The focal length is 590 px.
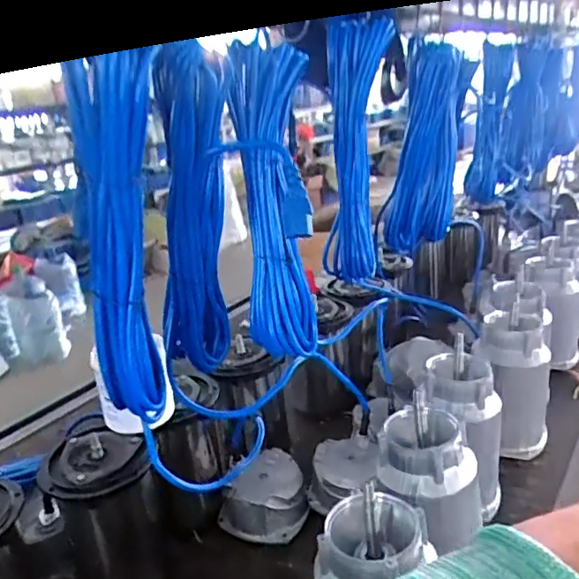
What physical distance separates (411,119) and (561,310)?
55.8 cm

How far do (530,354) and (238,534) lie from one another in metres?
0.529

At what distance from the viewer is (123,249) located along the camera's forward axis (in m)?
0.530

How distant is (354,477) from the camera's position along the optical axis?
84.7 cm

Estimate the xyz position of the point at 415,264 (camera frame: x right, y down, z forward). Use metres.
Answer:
(0.311, -0.062, 1.449)

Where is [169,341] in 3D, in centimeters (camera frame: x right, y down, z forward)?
(-14.4, 6.2, 70.4)

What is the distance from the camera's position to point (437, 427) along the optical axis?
715 mm

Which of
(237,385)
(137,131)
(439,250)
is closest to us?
(137,131)

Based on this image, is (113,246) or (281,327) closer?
(113,246)

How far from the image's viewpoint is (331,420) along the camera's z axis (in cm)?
114.1

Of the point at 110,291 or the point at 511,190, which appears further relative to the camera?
the point at 511,190

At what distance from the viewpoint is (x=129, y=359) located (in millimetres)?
572

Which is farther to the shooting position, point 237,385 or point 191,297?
point 237,385

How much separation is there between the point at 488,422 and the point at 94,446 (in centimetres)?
52.0

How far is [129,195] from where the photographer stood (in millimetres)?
510

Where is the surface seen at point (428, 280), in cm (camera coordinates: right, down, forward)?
(37.0, -2.5, 156.2)

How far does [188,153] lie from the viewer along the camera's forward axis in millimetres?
582

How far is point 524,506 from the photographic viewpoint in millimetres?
871

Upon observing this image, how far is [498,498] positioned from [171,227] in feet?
2.022

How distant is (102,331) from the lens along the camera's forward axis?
1.845ft

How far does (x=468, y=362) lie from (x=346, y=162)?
346 millimetres

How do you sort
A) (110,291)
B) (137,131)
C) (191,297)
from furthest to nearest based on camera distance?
(191,297), (110,291), (137,131)

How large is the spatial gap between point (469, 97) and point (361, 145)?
0.363 m
